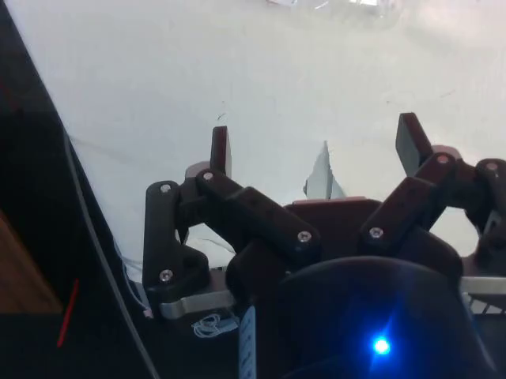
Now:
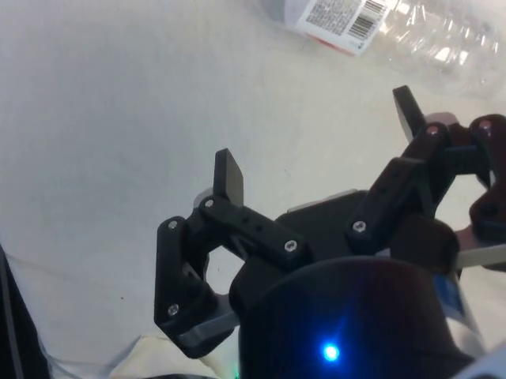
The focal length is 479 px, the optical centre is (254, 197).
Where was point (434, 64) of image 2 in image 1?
[363, 8]
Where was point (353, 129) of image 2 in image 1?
[315, 60]
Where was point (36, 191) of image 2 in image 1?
[103, 126]
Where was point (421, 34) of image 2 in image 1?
out of view
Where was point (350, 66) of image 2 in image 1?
[303, 14]
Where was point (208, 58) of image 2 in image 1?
[204, 19]
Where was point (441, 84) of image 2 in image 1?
[371, 21]
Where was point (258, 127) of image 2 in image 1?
[247, 65]
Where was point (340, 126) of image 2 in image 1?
[305, 59]
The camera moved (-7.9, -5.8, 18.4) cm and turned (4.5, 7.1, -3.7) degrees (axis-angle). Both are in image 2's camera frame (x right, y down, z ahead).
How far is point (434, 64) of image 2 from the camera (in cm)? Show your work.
Match in image 1: (363, 8)
Lens distortion: small
Without the rotation = (363, 8) rotated by (-4.5, -7.1, 3.7) degrees = (310, 59)
Shift in x = 310 - 434 = -124 px
Pixels from centre = 310 - 254 = 56 px
Depth = (focal length * move right - pixels from centre * move ahead) / shift = (479 * (-7.9) - 56 * 18.4) / (-124) = (-3784.1 - 1030.4) / (-124) = -4814.5 / (-124) = 38.8 cm
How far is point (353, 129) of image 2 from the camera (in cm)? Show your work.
Match in image 1: (315, 60)
Lens distortion: small
Without the rotation = (315, 60) rotated by (-4.5, -7.1, 3.7) degrees = (262, 103)
Shift in x = 262 - 353 = -91 px
Pixels from centre = 262 - 254 = 8 px
Depth = (focal length * move right - pixels from centre * move ahead) / shift = (479 * (-7.9) - 8 * 18.4) / (-91) = (-3784.1 - 147.2) / (-91) = -3931.3 / (-91) = 43.2 cm
